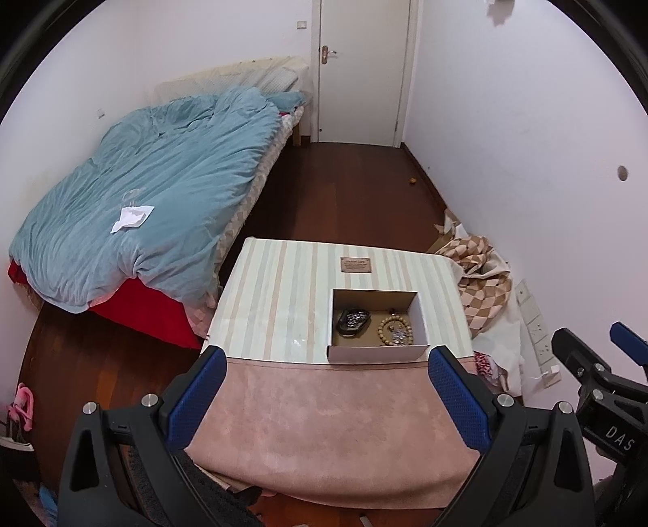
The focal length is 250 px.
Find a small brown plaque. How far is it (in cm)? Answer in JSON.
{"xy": [349, 264], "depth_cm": 61.3}
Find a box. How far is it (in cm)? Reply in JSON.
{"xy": [365, 348], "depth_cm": 39.9}
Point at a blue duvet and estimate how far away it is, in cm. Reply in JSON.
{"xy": [185, 158], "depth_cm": 75.7}
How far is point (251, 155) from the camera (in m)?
0.835
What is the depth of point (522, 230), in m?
0.776
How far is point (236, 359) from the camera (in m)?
0.444
